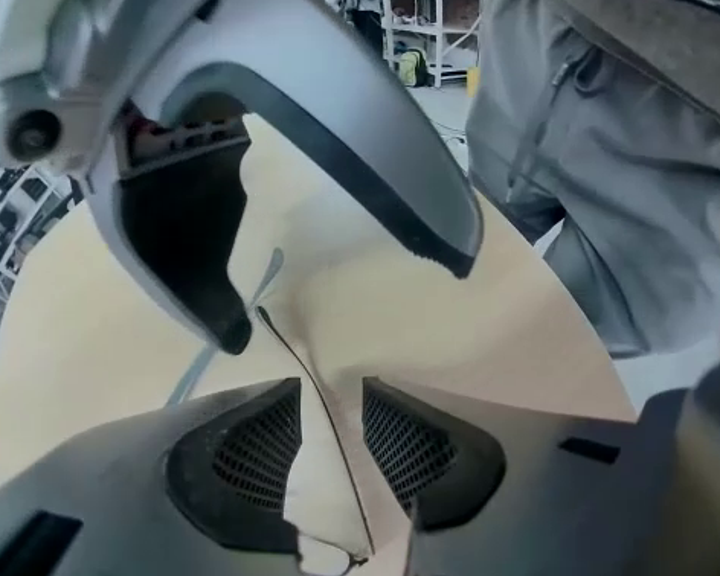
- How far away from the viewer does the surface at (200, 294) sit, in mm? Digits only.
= 107
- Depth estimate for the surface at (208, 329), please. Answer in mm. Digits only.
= 107
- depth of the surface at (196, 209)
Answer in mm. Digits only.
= 106
